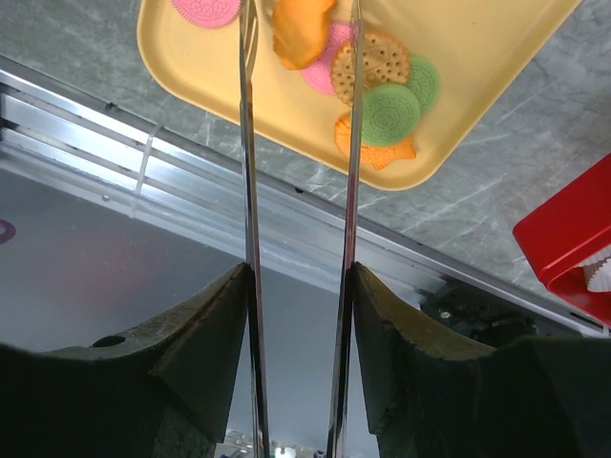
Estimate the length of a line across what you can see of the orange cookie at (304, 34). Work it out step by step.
Physical size ≈ 3.2 cm
Edges: (273, 34), (327, 34)
Apparent size = 327 - 273 = 54 px
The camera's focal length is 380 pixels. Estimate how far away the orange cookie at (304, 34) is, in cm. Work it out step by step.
Depth = focal length * physical size / apparent size = 380 * 3.2 / 54 = 22.5 cm
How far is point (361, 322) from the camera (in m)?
0.122
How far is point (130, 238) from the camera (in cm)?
35.0
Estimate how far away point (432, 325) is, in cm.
8.7
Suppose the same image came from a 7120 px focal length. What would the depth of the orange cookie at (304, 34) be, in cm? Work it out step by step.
Depth = focal length * physical size / apparent size = 7120 * 3.2 / 54 = 421.9 cm
